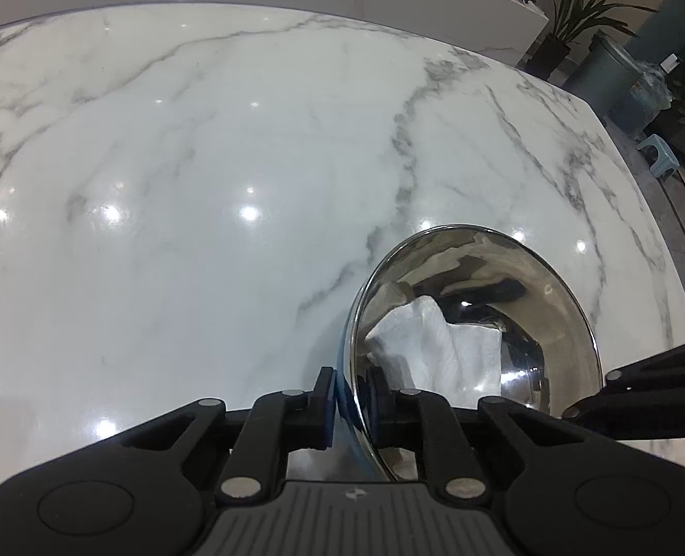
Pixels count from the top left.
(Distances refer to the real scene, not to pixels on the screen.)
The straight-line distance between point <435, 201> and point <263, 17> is 10.5in.
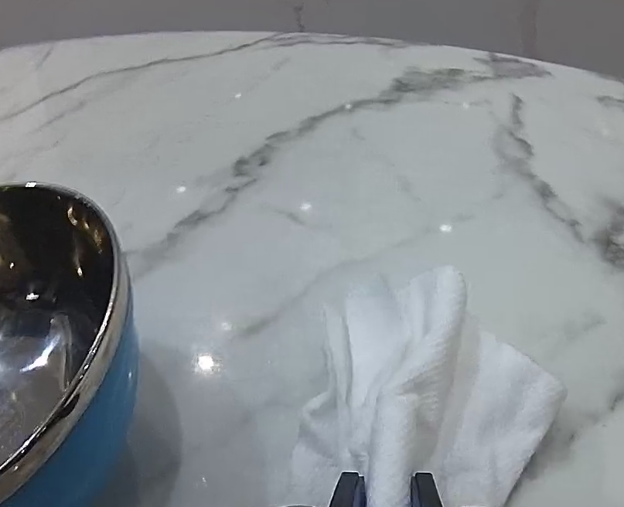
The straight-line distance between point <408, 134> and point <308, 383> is 7.3in.
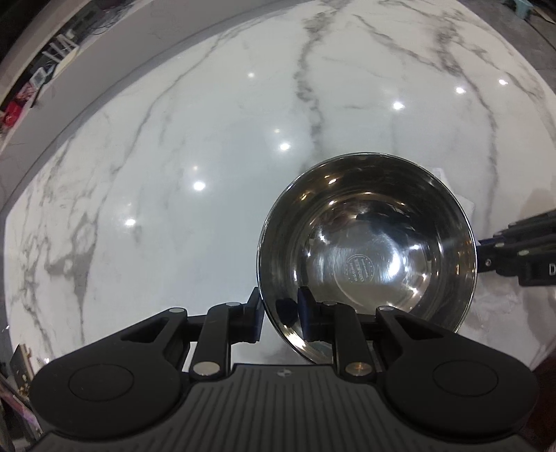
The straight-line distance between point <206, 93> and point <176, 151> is 3.4in.
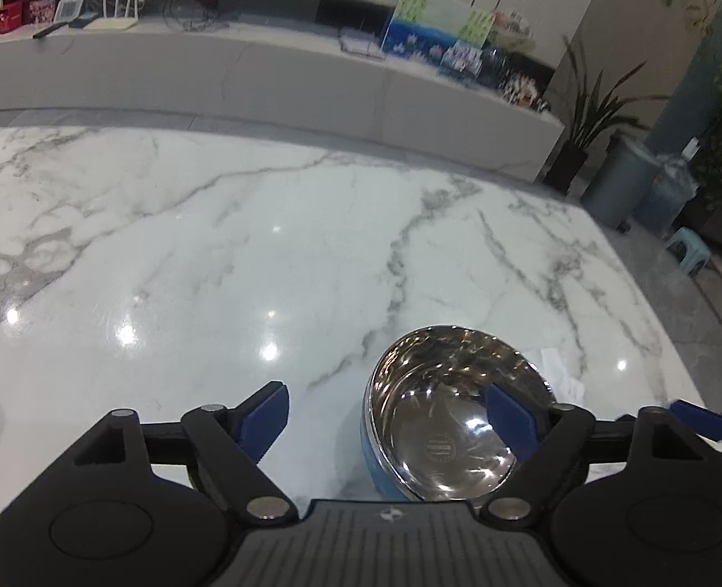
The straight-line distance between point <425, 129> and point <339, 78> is 15.0in.
